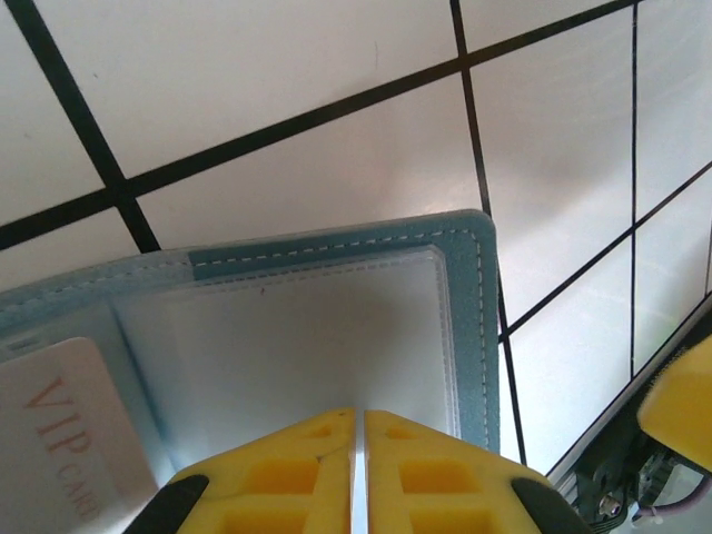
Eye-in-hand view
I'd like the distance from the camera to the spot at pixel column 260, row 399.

Roughly 9 centimetres.

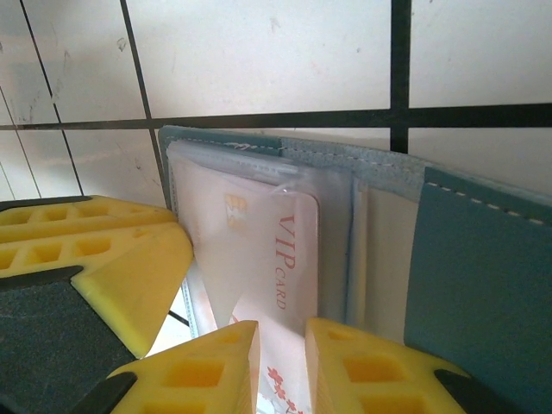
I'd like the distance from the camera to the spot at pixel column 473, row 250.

Roughly 6 centimetres.

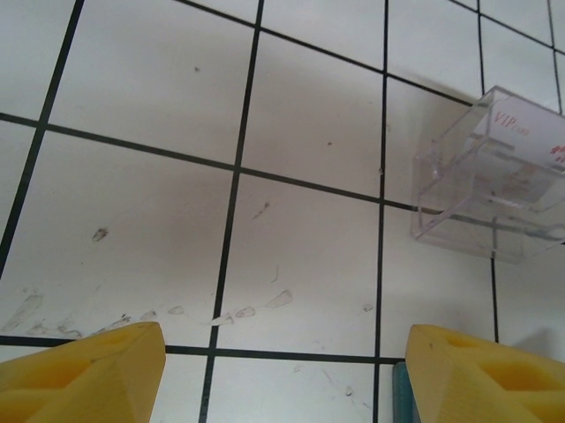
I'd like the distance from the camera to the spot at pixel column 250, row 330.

Roughly 19 centimetres.

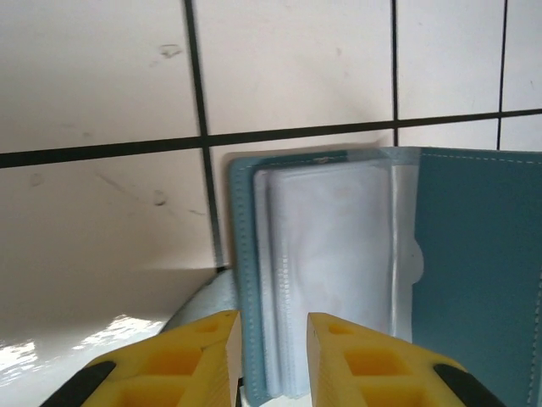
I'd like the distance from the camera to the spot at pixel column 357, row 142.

Roughly 16 centimetres.

